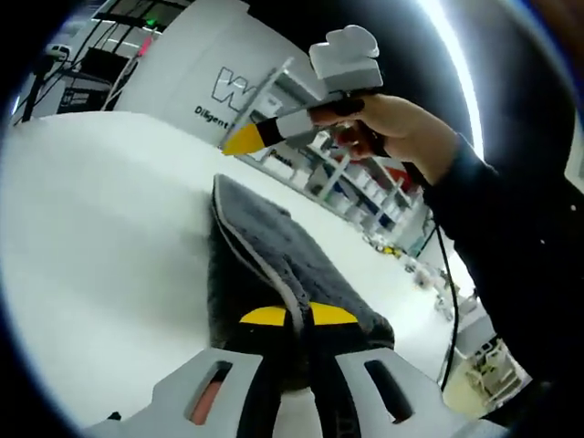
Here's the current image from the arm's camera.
pixel (219,278) camera depth:
15.4 centimeters
closer: pixel (349,217) or pixel (448,146):
Pixel (448,146)
estimated depth of pixel (193,133):
216.1 centimeters
farthest of pixel (196,289) and pixel (188,193):
Pixel (188,193)
